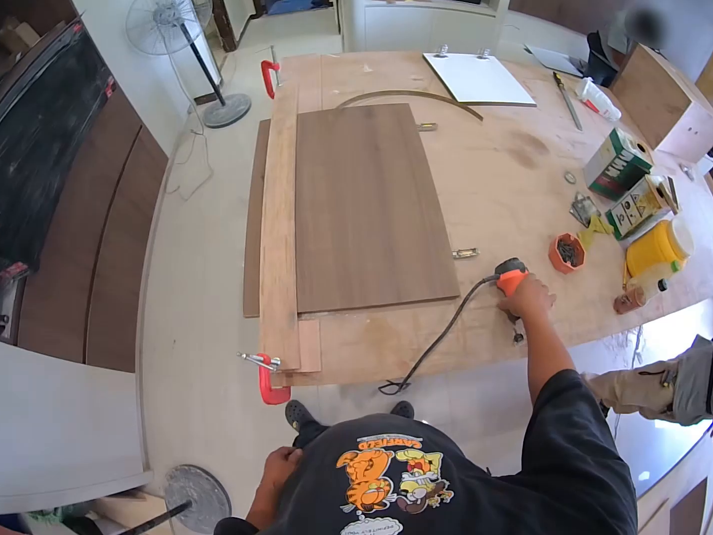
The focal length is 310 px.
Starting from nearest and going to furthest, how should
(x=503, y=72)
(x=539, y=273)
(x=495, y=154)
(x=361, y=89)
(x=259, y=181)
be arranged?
(x=539, y=273) < (x=259, y=181) < (x=495, y=154) < (x=361, y=89) < (x=503, y=72)

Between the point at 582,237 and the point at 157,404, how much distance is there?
6.603 feet

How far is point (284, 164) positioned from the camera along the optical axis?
30.27 inches

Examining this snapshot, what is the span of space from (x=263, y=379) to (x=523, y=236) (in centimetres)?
71.0

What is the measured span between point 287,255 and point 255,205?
169 millimetres

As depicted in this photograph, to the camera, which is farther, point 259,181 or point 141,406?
point 141,406

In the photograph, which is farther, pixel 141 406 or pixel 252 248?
pixel 141 406

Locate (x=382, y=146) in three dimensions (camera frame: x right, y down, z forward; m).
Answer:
(0.072, -0.330, 0.796)

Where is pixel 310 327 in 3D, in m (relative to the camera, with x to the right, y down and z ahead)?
(-0.097, 0.126, 0.642)

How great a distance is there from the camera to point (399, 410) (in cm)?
124.0

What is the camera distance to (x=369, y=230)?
0.70m

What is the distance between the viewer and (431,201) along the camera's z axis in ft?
2.40

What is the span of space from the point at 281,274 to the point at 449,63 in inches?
42.06

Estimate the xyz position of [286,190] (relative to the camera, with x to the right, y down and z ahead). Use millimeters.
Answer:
(-172, -193, 737)

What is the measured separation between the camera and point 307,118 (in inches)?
33.35

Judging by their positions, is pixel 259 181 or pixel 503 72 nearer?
pixel 259 181

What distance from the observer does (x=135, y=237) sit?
53.66 inches

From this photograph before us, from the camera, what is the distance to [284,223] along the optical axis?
2.296 ft

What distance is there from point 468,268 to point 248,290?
0.51m

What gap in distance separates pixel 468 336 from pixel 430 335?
0.289 feet

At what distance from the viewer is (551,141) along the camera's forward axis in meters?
0.87

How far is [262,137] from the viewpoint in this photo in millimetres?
826

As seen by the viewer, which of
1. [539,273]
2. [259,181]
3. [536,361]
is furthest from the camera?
[259,181]
